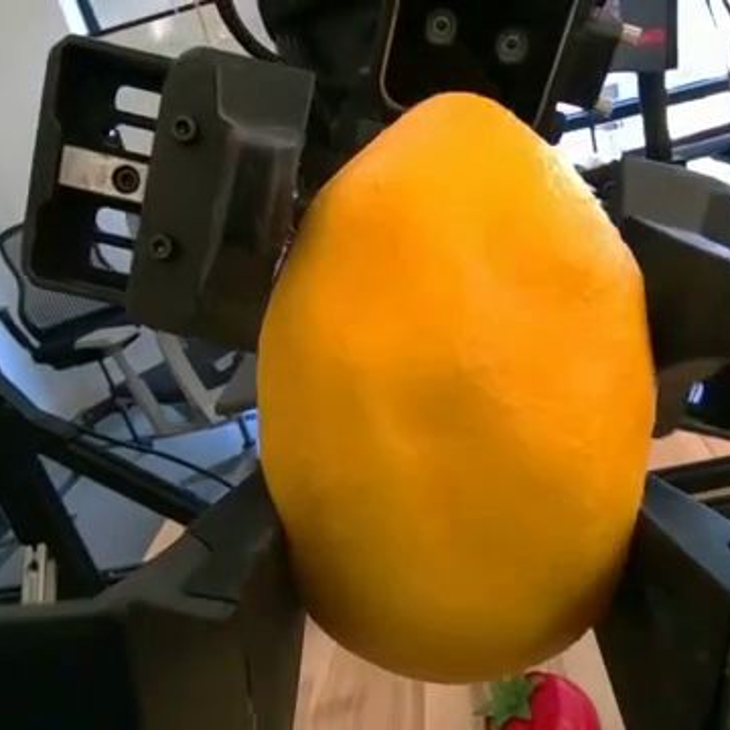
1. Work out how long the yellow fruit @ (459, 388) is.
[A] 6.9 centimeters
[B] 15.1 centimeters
A
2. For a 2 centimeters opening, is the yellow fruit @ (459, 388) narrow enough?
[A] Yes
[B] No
B
